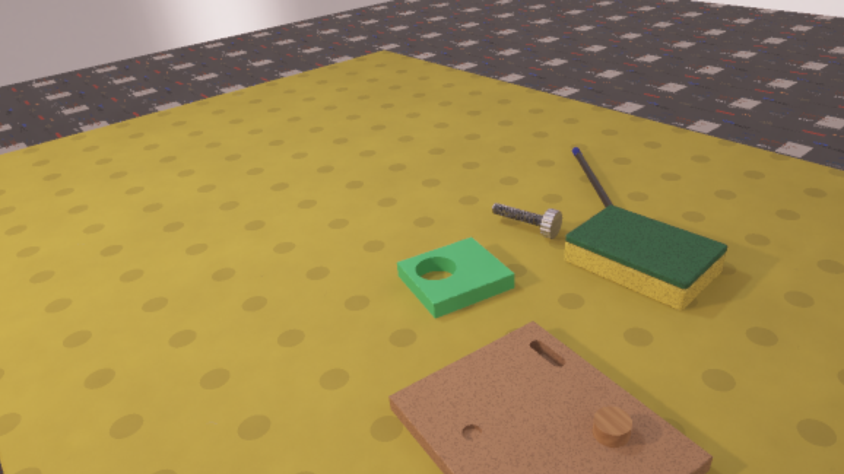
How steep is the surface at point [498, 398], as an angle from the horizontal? About 0°.
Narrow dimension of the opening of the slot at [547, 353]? About 9 millimetres.
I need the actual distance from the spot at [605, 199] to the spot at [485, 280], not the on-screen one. About 166 millimetres.
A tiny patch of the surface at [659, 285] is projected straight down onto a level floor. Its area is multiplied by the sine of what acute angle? About 1°.
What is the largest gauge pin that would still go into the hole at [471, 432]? About 11 millimetres.
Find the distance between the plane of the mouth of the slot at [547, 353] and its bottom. About 9 millimetres.
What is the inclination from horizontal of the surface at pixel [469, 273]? About 0°.
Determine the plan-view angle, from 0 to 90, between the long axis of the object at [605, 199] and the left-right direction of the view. About 89°.
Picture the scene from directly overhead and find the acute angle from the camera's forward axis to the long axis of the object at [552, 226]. About 50°.
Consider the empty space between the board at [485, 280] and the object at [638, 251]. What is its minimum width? About 51 millimetres.
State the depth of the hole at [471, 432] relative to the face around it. About 3 millimetres.
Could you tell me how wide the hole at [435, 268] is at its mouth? About 31 millimetres.
